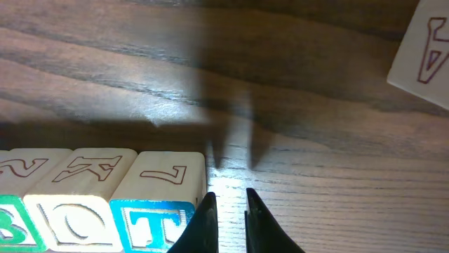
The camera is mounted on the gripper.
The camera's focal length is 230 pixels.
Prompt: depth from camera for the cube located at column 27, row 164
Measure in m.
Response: I'd say 0.097 m.

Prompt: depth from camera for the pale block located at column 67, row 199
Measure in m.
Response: I'd say 0.081 m.

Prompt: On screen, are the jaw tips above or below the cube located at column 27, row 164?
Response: In the image, the jaw tips are below the cube located at column 27, row 164.

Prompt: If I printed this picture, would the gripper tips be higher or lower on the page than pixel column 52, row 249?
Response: The gripper tips are higher in the picture.

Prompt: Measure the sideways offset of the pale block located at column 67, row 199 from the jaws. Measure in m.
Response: It comes to 0.055 m to the left.

